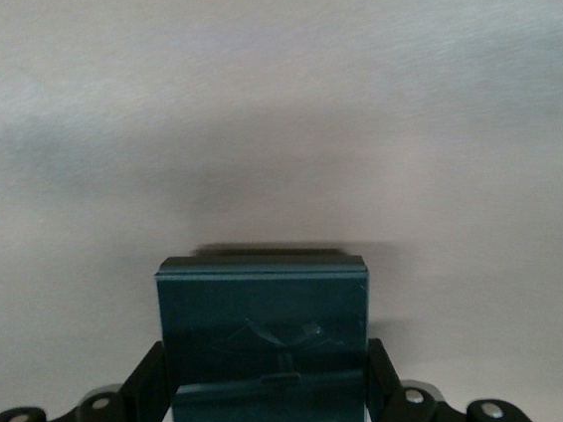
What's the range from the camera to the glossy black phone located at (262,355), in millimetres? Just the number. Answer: 134
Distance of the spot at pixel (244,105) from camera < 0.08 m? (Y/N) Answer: N
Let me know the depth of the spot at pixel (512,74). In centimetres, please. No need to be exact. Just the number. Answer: 12
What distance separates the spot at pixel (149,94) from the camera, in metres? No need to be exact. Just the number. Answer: 0.14
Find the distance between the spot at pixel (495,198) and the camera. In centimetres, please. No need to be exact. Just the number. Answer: 14
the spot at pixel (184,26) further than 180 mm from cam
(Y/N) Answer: N
